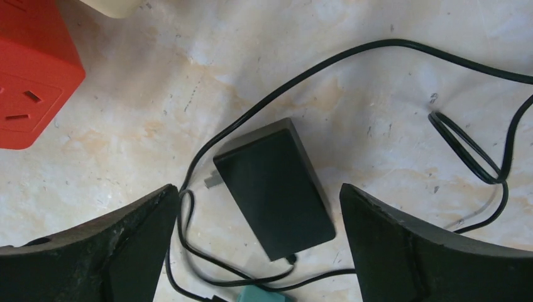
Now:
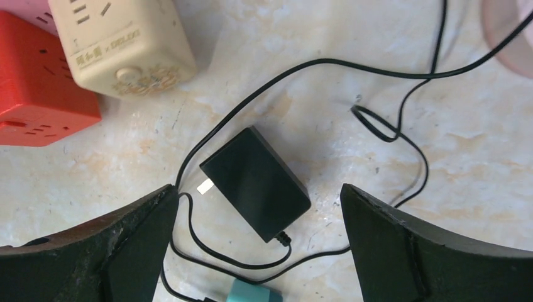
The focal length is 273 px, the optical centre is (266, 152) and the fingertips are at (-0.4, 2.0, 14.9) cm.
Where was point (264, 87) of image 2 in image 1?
[310, 72]
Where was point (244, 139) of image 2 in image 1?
[275, 141]
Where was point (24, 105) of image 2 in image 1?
out of view
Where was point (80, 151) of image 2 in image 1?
[73, 127]
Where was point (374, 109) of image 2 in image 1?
[453, 116]
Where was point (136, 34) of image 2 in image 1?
out of view
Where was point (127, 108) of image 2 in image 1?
[128, 80]
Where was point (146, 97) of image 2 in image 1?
[153, 68]
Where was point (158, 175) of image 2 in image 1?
[166, 164]
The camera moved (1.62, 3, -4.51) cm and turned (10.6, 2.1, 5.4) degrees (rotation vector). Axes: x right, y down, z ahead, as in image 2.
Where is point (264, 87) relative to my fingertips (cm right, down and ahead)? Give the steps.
In image 1: (310, 72)
Lens distortion: small
Corrected for the turn = (310, 72) rotated by (-10.6, -2.1, -5.4) degrees = (293, 122)
Parallax in y = 122 - 87 = 35 px
Pixels from centre = 122 - 152 = -30 px
Depth = (focal length × move down - pixels from centre × move ahead) / parallax = (273 × 3 - (-30) × (-4.51)) / 35 = (819 - 135.3) / 35 = 683.7 / 35 = 19.5 cm
Right of the camera = (x - centre x) × depth / focal length = (264 - 266) × 19.5 / 273 = -0.1 cm
Down from the camera = (y - centre y) × depth / focal length = (87 - 152) × 19.5 / 273 = -4.6 cm
From the fingertips = (right, down, depth) - fingertips = (-0.1, -4.6, 19.5) - (-0.4, 2.0, 14.9) = (0.3, -6.6, 4.6) cm
Between the fingers? no
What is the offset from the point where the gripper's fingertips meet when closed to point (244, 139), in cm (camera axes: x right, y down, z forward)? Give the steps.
In image 1: (275, 141)
Lens distortion: small
Corrected for the turn = (275, 141) rotated by (-10.6, -2.1, -5.4) degrees = (266, 191)
Parallax in y = 191 - 139 = 52 px
Pixels from centre = 191 - 152 = 39 px
Depth = (focal length × move down - pixels from centre × move ahead) / parallax = (273 × 3 - 39 × (-4.51)) / 52 = (819 - (-175.89)) / 52 = 994.89 / 52 = 19.1 cm
Right of the camera = (x - centre x) × depth / focal length = (244 - 266) × 19.1 / 273 = -1.5 cm
Down from the camera = (y - centre y) × depth / focal length = (139 - 152) × 19.1 / 273 = -0.9 cm
From the fingertips = (right, down, depth) - fingertips = (-1.5, -0.9, 19.1) - (-0.4, 2.0, 14.9) = (-1.1, -2.9, 4.2) cm
Between the fingers? no
